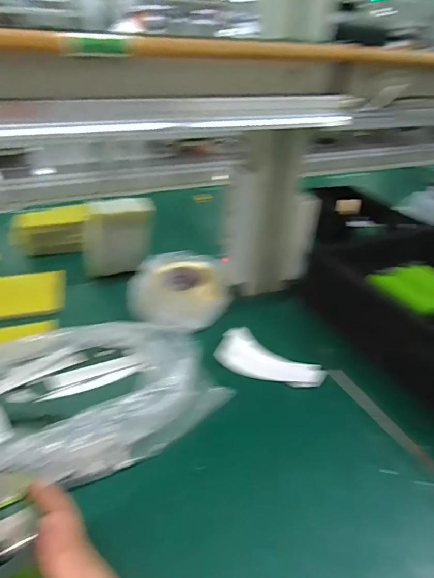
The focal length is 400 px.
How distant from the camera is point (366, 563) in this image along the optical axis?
0.45 meters

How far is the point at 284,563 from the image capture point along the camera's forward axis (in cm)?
47.7

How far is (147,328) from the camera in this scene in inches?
24.28

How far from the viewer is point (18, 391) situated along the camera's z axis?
20.97 inches

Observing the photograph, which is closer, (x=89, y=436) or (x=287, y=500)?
(x=89, y=436)

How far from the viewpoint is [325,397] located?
59.8 cm

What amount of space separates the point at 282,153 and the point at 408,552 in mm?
569

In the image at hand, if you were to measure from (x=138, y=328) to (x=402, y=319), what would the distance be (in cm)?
42.5

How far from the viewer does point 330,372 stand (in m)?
0.63

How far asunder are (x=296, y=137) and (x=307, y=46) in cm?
16.9

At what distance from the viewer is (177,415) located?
0.54 meters

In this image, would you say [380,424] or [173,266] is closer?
[380,424]

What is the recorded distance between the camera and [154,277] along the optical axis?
75.4 centimetres

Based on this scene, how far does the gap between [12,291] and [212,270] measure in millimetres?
392

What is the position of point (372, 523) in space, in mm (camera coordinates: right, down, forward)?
(183, 276, 475)

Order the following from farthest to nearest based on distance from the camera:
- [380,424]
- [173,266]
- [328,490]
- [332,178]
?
[332,178]
[173,266]
[380,424]
[328,490]

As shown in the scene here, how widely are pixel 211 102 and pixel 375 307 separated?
0.42 meters

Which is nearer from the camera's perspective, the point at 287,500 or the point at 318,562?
the point at 318,562

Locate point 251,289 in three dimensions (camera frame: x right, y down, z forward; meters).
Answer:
(0.071, 0.002, 0.825)

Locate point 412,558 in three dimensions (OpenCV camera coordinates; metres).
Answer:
(0.210, 0.291, 0.435)

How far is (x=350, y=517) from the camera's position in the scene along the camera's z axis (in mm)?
486

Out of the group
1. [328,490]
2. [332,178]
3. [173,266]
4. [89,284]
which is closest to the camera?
[328,490]

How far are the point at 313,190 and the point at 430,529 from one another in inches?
33.71
